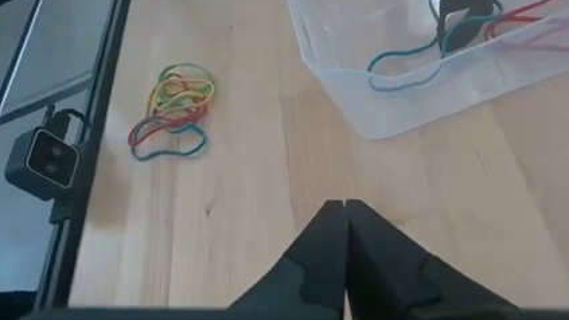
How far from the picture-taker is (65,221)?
0.372 m

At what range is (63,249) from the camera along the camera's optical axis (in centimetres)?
35.4

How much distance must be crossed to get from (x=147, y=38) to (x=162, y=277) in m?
0.284

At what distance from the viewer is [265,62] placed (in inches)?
14.98

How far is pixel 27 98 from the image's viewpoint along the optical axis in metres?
2.080

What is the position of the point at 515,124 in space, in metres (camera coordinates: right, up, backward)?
(0.140, 0.022, -0.259)

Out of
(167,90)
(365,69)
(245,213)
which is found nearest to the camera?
(245,213)

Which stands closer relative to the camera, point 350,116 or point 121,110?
point 350,116

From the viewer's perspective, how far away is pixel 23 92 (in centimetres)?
213.8

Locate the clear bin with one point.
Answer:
(476, 27)

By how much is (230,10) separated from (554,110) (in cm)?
31.3

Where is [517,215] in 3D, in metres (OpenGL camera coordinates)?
(0.126, -0.030, -0.232)

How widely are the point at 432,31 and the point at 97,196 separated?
11.92 inches

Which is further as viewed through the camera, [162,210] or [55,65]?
[55,65]

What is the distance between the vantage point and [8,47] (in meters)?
2.468

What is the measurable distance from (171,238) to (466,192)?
203 mm

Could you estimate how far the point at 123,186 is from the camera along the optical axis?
372mm

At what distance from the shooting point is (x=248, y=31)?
41.4cm
